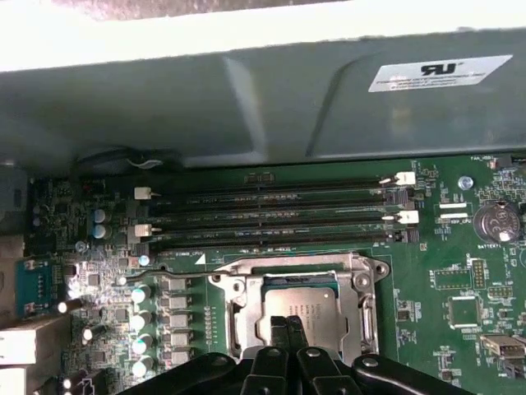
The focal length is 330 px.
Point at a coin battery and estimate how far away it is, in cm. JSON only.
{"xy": [497, 221], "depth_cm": 17.7}
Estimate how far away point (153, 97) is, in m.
0.100
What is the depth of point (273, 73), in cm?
7.8
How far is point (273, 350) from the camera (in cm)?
10.8
